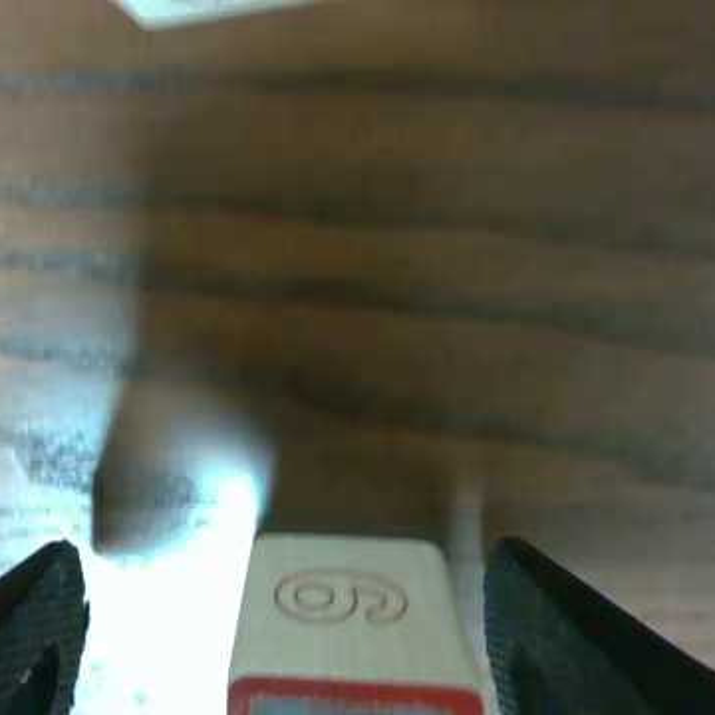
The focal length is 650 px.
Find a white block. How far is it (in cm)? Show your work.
Pixel: (350, 644)
Edge pixels: (239, 624), (461, 624)
Span in the image = 461 - 239 = 222 px
True span ≈ 2.9 cm
Depth = focal length × true span / span in the image = 650 × 2.9 / 222 = 8.5 cm
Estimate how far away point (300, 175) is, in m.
0.088
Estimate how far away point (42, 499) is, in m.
0.104
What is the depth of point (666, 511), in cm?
9.8
